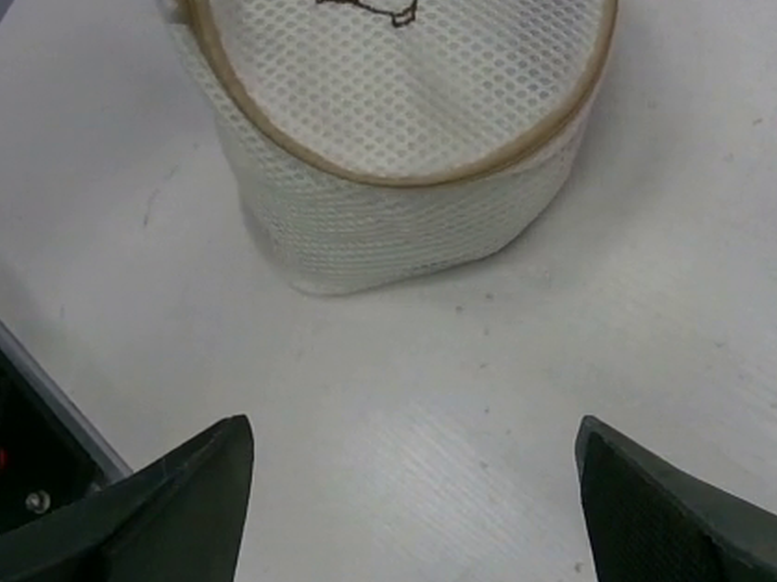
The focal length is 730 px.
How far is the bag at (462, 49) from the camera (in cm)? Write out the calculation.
Actual size ≈ 15.1 cm
Endpoints: (218, 121), (616, 4)
Size in the image = sqrt((616 - 218)^2 + (121 - 4)^2) = 415 px
Depth = focal length * actual size / size in the image = 730 * 15.1 / 415 = 26.6 cm
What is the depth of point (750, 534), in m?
0.086
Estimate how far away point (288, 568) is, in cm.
34.8
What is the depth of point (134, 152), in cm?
46.4
